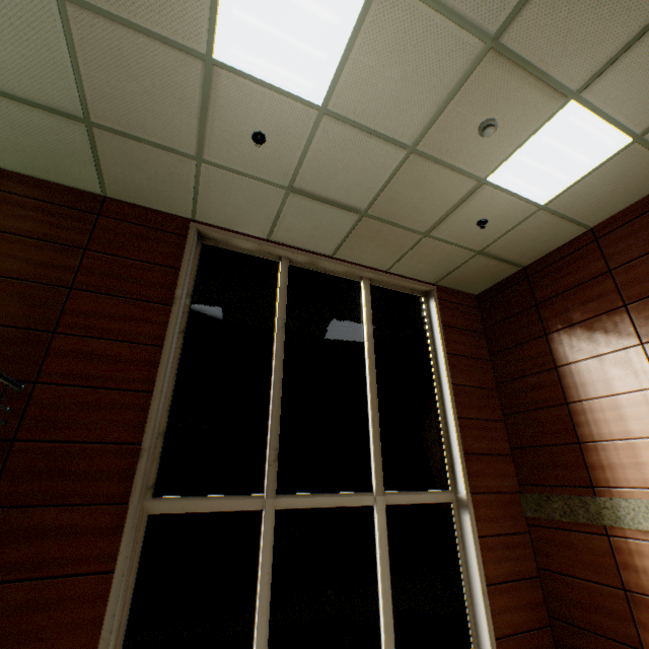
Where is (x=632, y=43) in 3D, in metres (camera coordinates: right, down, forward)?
(2.41, -2.20, 2.54)

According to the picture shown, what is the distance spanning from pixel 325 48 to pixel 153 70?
1.43m

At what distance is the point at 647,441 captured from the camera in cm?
355

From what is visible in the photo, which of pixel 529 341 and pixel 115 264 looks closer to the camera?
pixel 115 264

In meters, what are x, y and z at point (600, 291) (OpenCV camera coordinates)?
(3.59, -0.43, 4.21)

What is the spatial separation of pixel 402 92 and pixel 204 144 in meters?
1.97

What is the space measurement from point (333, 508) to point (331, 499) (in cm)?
10

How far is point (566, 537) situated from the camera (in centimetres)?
411

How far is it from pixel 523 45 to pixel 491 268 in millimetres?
3245

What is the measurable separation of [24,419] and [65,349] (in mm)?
678

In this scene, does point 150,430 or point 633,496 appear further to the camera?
point 633,496

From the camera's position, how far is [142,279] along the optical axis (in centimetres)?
373

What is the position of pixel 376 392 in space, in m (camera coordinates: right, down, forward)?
(0.73, 0.96, 4.54)

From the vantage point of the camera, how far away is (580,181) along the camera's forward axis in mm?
3727

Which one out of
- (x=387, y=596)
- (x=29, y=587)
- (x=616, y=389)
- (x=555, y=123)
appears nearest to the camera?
(x=29, y=587)

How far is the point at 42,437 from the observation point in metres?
2.85

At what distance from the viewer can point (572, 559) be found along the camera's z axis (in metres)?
4.01

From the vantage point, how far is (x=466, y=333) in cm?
561

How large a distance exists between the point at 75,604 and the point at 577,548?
5284 mm

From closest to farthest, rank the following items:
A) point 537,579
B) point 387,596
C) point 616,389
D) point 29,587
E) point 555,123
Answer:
point 29,587 < point 555,123 < point 387,596 < point 616,389 < point 537,579

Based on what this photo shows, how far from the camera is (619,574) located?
11.8 ft

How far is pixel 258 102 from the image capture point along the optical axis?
294cm

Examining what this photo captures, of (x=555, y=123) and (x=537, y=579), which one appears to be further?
(x=537, y=579)
